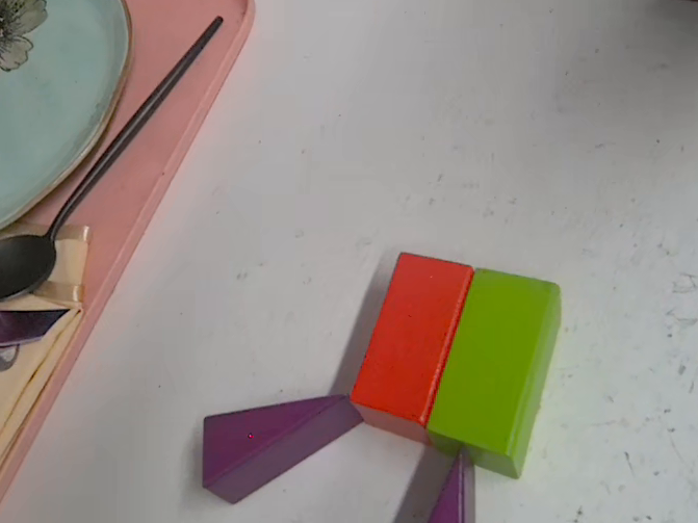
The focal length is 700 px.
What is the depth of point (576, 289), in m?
0.271
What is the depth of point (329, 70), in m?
0.372
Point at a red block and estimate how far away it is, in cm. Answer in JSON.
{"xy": [397, 383], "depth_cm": 25.2}
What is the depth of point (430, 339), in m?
0.254
